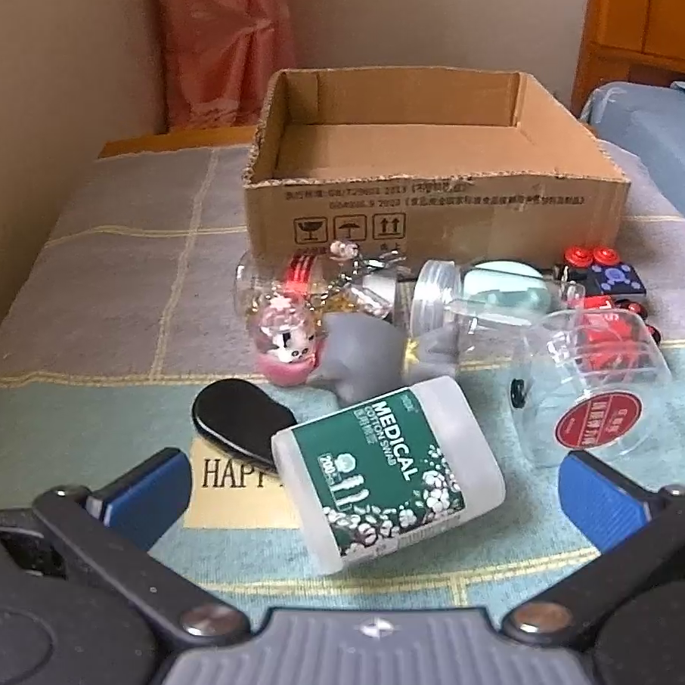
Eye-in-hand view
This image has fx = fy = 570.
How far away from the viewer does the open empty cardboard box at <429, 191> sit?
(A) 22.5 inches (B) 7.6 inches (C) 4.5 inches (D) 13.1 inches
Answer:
D
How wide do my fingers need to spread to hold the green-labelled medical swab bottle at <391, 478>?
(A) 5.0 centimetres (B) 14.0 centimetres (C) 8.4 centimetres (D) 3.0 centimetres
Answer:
C
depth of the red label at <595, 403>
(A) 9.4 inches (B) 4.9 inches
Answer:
A
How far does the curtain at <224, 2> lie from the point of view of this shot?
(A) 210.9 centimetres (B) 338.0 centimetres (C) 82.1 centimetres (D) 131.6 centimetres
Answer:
C
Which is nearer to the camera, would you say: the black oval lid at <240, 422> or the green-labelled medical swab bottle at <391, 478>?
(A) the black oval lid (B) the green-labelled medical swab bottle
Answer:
B
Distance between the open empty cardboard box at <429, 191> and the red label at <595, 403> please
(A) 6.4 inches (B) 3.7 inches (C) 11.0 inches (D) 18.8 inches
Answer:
A
